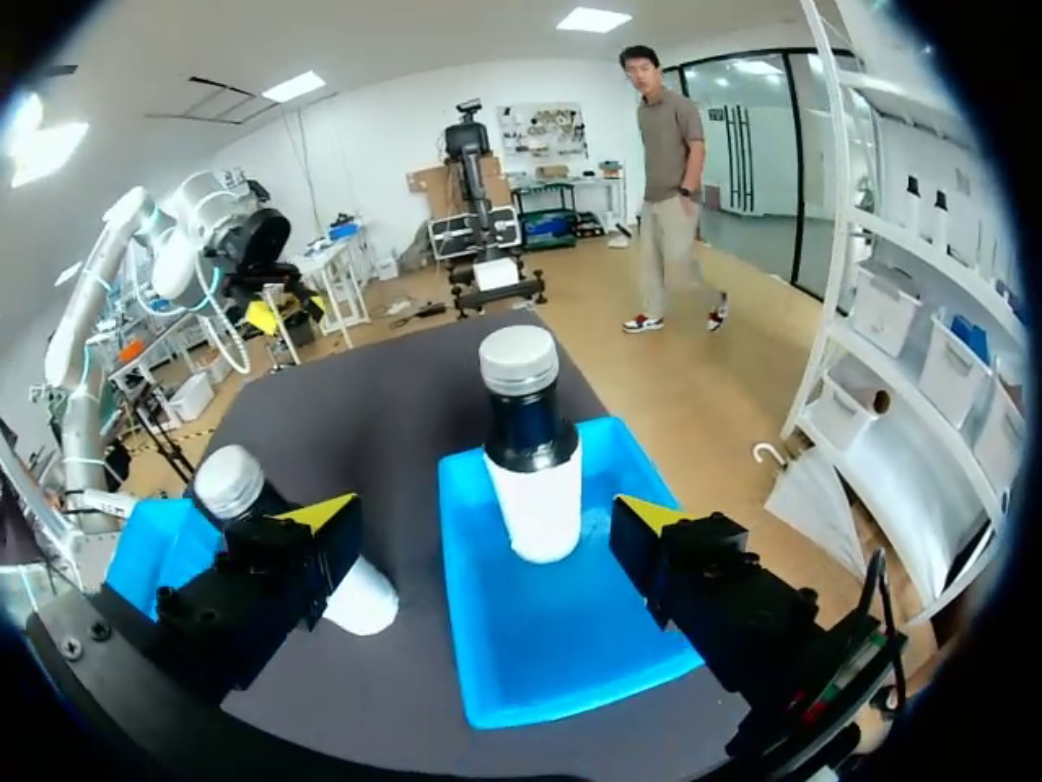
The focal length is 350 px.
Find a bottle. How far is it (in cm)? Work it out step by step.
Position in the image: (533, 448)
Endpoints: (483, 447), (579, 442)
Size in the image = √((579 - 483)² + (447 - 442)²) = 96 px
Physical size ≈ 5.8 cm
Depth = focal length × physical size / size in the image = 350 × 5.8 / 96 = 21.1 cm
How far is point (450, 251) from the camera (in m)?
3.286
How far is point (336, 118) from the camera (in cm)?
275.9
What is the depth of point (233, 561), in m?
0.051
